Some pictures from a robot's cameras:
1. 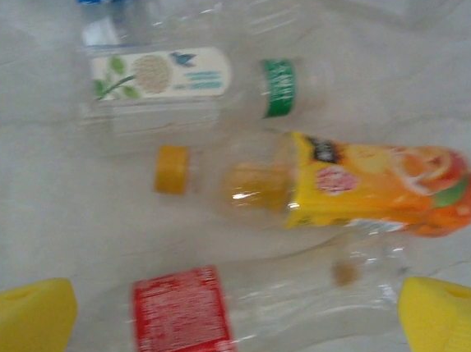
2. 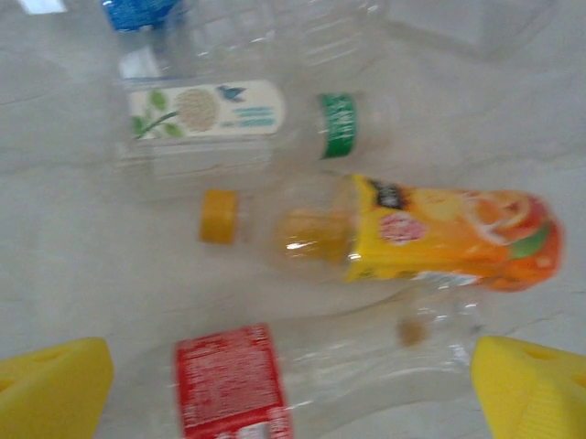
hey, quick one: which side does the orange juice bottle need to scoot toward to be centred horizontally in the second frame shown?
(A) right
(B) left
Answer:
(B) left
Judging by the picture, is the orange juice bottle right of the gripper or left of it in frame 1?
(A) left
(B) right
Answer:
(B) right
